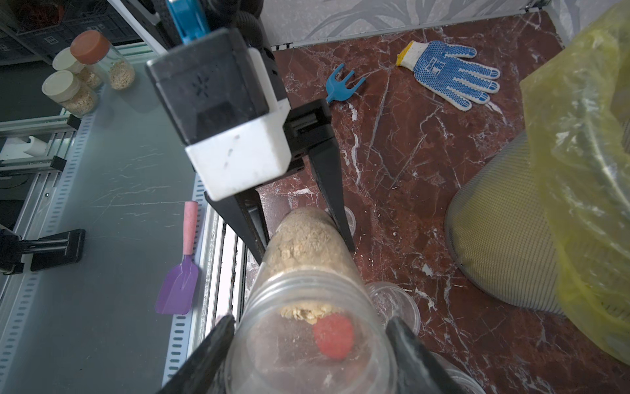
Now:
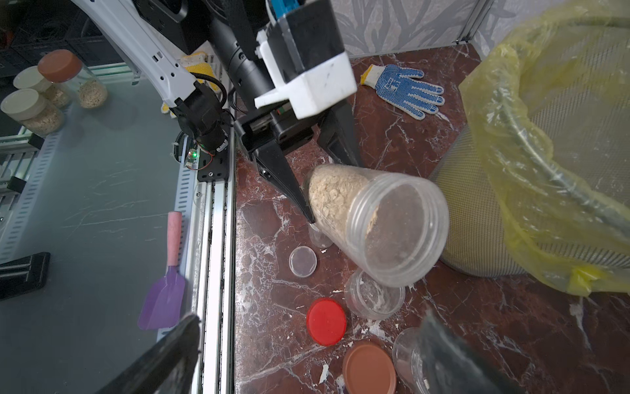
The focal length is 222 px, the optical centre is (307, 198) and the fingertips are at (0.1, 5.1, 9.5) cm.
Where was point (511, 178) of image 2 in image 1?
[580, 224]
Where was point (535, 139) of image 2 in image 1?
[627, 181]
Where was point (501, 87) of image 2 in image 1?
[585, 97]
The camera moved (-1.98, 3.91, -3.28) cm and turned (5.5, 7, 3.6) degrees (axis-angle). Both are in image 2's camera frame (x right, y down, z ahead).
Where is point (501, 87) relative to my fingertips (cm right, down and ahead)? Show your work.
In image 1: (585, 97)
Lens distortion: small, but non-square pixels can throw off triangulation
Depth ≈ 21.0 cm
Right of the camera ≈ 18.4 cm
Down from the camera ≈ -9.8 cm
Offset = (right, down, depth) - fingertips = (18.4, -9.8, 21.0) - (0.1, 5.1, 9.5) = (18.3, -14.9, 11.5) cm
Between the fingers? no
